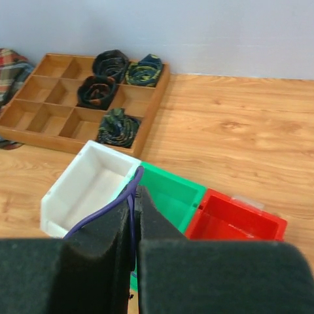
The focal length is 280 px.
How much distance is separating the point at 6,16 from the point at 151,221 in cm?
79.8

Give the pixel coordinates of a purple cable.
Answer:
(99, 214)

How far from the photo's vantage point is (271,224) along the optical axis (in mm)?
401

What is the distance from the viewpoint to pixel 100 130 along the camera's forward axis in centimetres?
55.6

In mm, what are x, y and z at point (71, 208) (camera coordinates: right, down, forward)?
(-168, 100, 543)

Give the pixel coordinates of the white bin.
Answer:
[69,196]

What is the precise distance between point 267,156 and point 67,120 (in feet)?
1.368

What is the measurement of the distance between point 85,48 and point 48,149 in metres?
0.280

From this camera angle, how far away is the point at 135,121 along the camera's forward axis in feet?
1.913

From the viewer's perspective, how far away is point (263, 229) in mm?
423

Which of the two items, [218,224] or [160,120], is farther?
[160,120]

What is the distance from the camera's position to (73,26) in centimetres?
66.6

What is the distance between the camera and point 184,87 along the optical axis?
676mm

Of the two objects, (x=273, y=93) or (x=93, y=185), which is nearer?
(x=93, y=185)

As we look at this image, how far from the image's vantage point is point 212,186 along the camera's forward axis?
52.2 centimetres

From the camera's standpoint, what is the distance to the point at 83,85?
622 millimetres

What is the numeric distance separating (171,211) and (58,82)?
1.413ft

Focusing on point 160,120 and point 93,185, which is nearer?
point 93,185

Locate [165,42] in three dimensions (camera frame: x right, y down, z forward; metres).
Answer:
(0.018, -0.262, 0.643)
